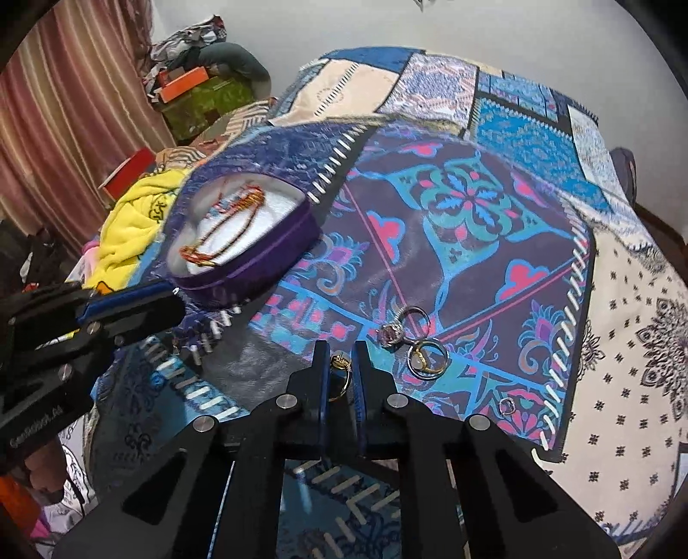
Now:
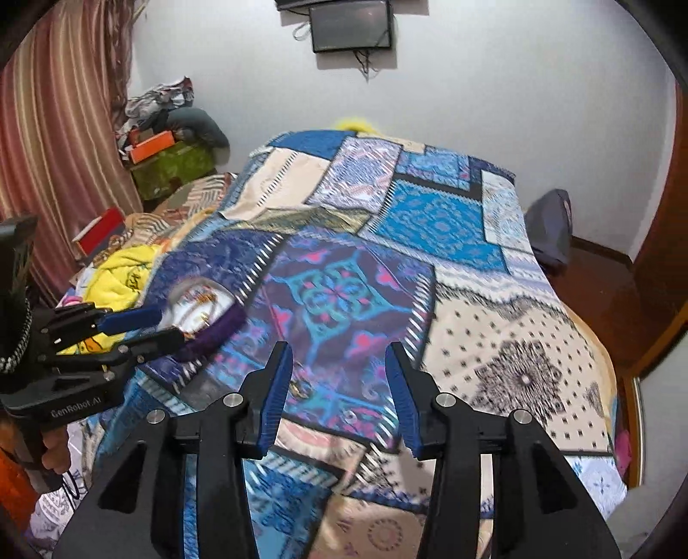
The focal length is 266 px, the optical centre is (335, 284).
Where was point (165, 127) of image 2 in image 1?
[197, 63]
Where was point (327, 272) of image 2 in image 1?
[447, 169]
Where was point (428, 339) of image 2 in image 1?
[592, 283]
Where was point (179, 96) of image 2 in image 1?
[210, 33]
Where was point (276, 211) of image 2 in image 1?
[342, 118]
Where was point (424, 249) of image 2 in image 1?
[534, 172]
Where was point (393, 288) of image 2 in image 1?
[538, 204]
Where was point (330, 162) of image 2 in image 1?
[399, 75]
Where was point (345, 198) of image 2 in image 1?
[425, 110]
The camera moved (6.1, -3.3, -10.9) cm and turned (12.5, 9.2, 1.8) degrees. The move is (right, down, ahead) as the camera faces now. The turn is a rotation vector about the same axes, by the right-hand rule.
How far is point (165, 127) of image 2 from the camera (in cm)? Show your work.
Match in image 1: (197, 63)
Lens distortion: too large to triangulate
Estimated depth ≈ 112.3 cm
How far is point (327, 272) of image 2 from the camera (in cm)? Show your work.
Match in image 1: (447, 169)
Lens distortion: too large to triangulate
Estimated depth ≈ 30.6 cm
